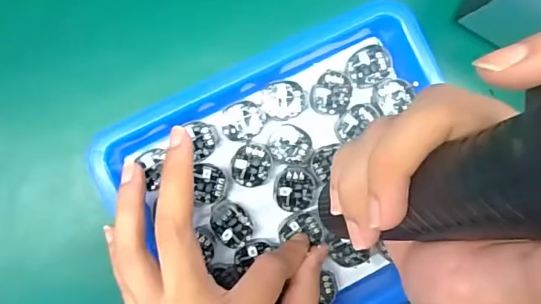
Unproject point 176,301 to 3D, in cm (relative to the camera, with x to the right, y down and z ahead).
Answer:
(-4.6, 7.3, 22.2)

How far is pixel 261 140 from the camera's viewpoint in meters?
0.291

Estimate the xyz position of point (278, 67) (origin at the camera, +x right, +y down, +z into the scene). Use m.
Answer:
(0.005, -0.055, 0.304)

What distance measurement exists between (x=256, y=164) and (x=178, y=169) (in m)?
0.068

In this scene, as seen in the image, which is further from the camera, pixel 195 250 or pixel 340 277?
pixel 340 277

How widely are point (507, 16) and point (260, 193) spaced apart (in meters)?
0.191

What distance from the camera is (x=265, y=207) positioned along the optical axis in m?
0.304

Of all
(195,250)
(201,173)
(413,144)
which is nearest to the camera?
(413,144)

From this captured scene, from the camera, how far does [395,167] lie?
0.163 metres

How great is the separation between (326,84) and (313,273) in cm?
11.7

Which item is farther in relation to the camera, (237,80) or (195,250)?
(237,80)

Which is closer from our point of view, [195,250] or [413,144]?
[413,144]

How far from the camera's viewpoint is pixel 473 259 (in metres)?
0.153

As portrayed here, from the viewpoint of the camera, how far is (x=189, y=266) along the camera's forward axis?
0.730 feet

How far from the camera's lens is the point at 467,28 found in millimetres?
312

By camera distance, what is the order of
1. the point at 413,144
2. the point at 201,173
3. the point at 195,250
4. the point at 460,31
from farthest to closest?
the point at 460,31
the point at 201,173
the point at 195,250
the point at 413,144

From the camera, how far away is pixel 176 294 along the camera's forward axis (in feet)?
0.727

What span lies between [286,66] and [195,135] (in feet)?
0.248

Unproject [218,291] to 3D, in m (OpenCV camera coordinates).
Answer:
(-0.027, 0.070, 0.230)

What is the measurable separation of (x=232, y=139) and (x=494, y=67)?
0.180 meters

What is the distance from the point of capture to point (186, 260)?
0.730 ft

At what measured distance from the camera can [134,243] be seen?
23.6 cm
